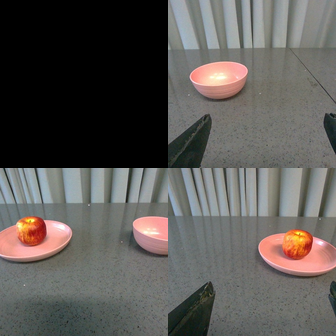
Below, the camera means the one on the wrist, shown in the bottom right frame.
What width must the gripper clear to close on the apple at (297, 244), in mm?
67 millimeters.
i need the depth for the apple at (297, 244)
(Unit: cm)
30.7 centimeters.
